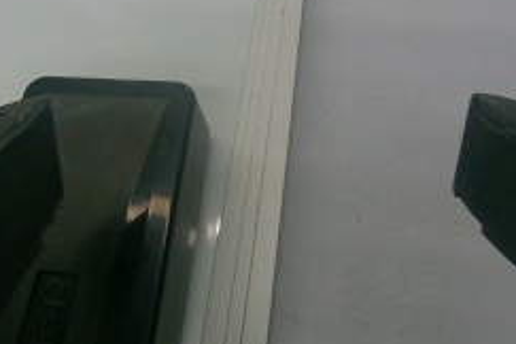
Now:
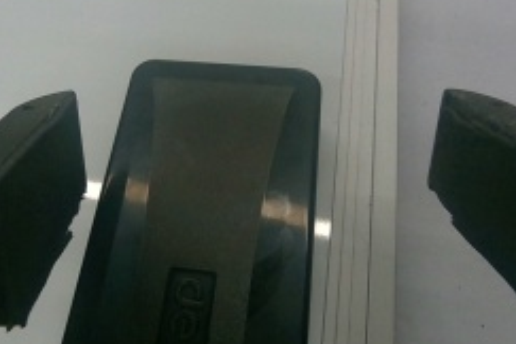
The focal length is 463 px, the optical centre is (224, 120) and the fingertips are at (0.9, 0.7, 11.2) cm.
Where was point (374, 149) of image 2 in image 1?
[265, 158]
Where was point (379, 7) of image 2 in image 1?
[282, 20]
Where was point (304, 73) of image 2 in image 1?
[182, 85]
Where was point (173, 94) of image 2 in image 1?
[58, 108]
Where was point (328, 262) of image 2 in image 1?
[213, 264]
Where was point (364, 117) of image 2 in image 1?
[259, 127]
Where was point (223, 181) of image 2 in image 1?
[94, 189]
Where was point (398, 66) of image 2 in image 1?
[295, 76]
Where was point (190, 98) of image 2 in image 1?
[73, 112]
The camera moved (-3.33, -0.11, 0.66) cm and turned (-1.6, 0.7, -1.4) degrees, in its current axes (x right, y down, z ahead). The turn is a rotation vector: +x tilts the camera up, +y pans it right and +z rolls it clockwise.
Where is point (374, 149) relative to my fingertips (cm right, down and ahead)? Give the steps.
Same point in image 1: (265, 158)
Lens distortion: small
Corrected for the turn = (265, 158) rotated by (1.6, -0.7, 1.4) degrees = (258, 146)
Parallax in x = 258 - 374 = -116 px
Pixels from centre = 258 - 224 = 34 px
Depth = (focal length · move right - pixels from centre · move ahead) / parallax = (463 · (-3.33) - 34 · 0.66) / (-116) = (-1541.79 - 22.44) / (-116) = -1564.23 / (-116) = 13.5 cm
Right of the camera = (x - centre x) · depth / focal length = (374 - 224) · 13.5 / 463 = 4.4 cm
Down from the camera = (y - centre y) · depth / focal length = (149 - 120) · 13.5 / 463 = 0.8 cm
Offset = (right, down, depth) - fingertips = (4.4, 0.8, 13.5) - (0.9, 0.7, 11.2) = (3.5, 0.1, 2.3) cm
Between the fingers? no
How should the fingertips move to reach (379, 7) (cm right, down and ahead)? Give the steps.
Same point in image 1: (282, 20)
Lens distortion: small
Corrected for the turn = (282, 20) rotated by (1.6, -0.7, 1.4) degrees = (279, 8)
Parallax in x = 279 - 379 = -100 px
Pixels from centre = 279 - 224 = 55 px
Depth = (focal length · move right - pixels from centre · move ahead) / parallax = (463 · (-3.33) - 55 · 0.66) / (-100) = (-1541.79 - 36.3) / (-100) = -1578.09 / (-100) = 15.8 cm
Right of the camera = (x - centre x) · depth / focal length = (379 - 224) · 15.8 / 463 = 5.3 cm
Down from the camera = (y - centre y) · depth / focal length = (7 - 120) · 15.8 / 463 = -3.9 cm
Offset = (right, down, depth) - fingertips = (5.3, -3.9, 15.8) - (0.9, 0.7, 11.2) = (4.4, -4.6, 4.6) cm
Between the fingers? no
